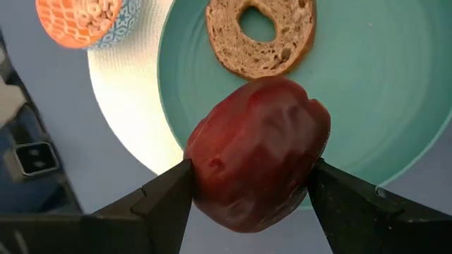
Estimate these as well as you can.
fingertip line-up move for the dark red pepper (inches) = 0.1 to the right, 0.6 up
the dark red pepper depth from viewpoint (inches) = 3.5
